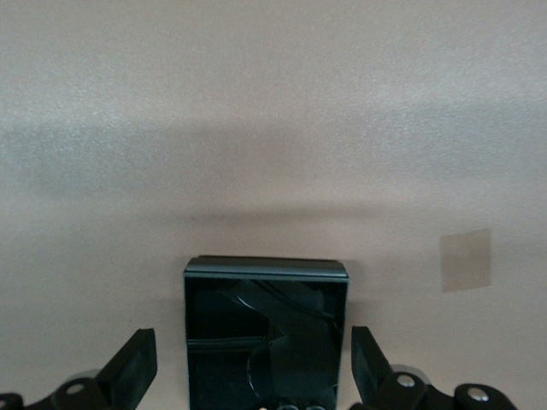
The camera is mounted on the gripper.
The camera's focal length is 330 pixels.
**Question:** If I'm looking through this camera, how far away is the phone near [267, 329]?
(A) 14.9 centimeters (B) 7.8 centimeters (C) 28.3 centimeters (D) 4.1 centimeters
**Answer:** (A) 14.9 centimeters

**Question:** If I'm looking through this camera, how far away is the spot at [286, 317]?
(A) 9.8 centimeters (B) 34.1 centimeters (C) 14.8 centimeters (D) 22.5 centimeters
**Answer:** (C) 14.8 centimeters

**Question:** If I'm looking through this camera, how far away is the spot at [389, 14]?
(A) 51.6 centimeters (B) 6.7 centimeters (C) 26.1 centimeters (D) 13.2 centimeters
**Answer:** (D) 13.2 centimeters

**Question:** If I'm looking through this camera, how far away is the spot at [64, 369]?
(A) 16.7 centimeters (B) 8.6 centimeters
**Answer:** (A) 16.7 centimeters

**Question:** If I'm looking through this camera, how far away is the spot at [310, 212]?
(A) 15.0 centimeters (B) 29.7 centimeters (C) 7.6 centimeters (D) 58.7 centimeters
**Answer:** (A) 15.0 centimeters

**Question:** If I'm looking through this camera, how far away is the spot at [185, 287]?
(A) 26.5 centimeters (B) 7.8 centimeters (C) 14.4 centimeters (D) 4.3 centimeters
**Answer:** (C) 14.4 centimeters

